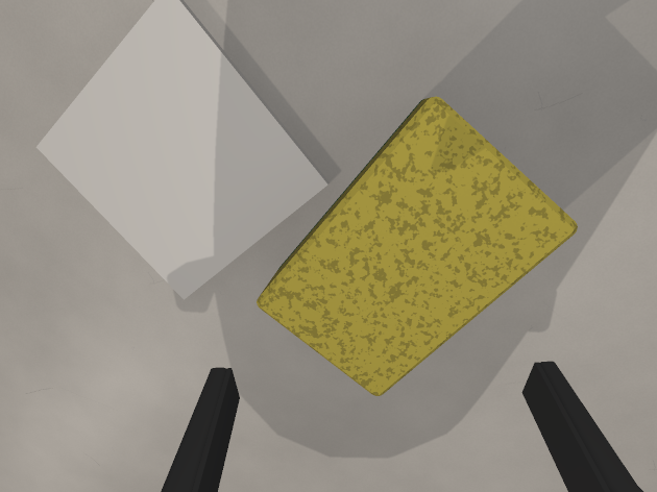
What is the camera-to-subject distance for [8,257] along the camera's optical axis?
0.645 feet

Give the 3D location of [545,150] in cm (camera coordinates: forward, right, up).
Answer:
(13.8, 8.3, 3.6)

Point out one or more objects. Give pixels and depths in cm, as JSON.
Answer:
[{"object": "tile", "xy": [180, 149], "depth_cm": 15.6}, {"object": "sponge", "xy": [413, 249], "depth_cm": 12.5}]

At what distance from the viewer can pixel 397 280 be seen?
13.0 cm

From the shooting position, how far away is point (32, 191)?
180 millimetres

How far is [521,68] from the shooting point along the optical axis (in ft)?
0.425

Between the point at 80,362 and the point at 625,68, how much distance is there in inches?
11.30

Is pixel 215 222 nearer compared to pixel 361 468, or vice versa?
pixel 215 222

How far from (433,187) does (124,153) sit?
130 millimetres

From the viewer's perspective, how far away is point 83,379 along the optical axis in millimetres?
219

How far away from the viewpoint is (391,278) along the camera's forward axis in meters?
0.130

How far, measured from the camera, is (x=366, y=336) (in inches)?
5.50

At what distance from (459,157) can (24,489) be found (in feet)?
1.151

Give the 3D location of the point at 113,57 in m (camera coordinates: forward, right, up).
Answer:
(0.148, -0.084, 0.074)

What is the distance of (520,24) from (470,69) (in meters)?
0.021

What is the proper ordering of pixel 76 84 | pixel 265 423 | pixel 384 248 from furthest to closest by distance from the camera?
1. pixel 265 423
2. pixel 76 84
3. pixel 384 248

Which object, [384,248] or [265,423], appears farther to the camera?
[265,423]

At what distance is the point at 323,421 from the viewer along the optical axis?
202 millimetres
